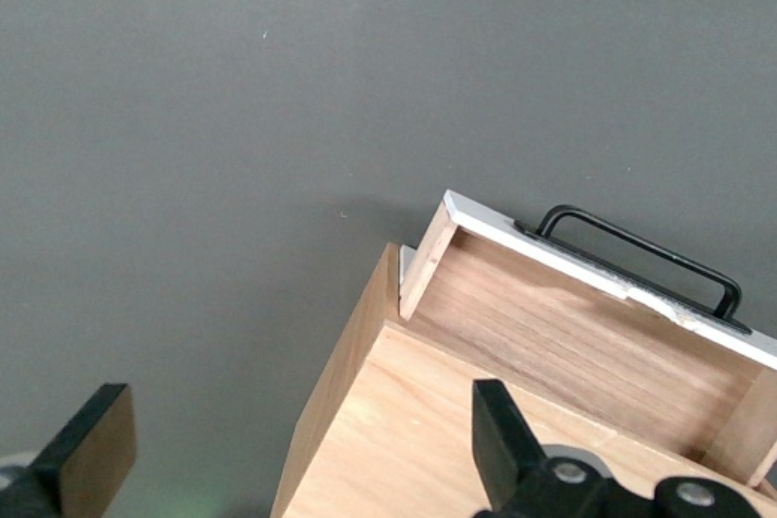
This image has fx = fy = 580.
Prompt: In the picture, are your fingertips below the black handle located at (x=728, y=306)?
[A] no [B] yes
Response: B

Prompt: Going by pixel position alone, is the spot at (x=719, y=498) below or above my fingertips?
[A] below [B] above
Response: A

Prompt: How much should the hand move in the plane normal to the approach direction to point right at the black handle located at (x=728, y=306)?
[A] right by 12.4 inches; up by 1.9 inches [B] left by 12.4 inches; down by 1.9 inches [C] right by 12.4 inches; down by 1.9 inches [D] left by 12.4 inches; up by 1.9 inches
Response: C

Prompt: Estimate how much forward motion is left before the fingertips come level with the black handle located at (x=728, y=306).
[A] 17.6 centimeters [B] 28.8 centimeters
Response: B

